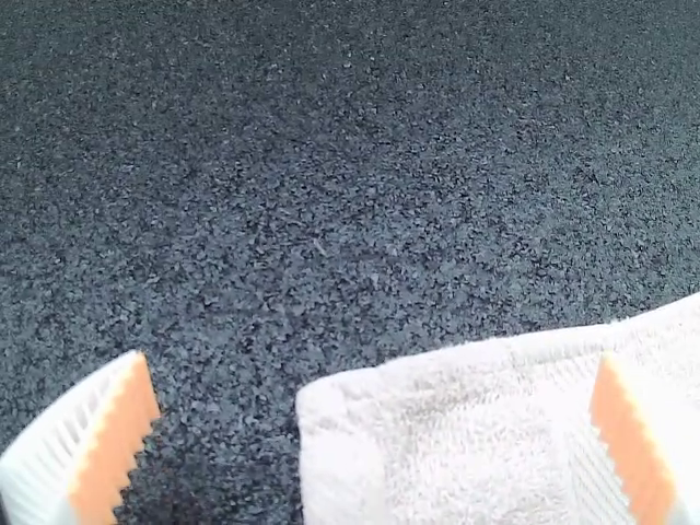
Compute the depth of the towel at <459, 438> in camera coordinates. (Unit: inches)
about 5.3 inches

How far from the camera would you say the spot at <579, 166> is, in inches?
about 7.3 inches

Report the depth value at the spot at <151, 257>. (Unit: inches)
about 5.9 inches

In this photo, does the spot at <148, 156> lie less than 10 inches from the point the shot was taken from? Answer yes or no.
yes

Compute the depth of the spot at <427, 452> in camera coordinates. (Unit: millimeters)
about 133 millimeters

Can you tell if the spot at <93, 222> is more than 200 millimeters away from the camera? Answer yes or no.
no

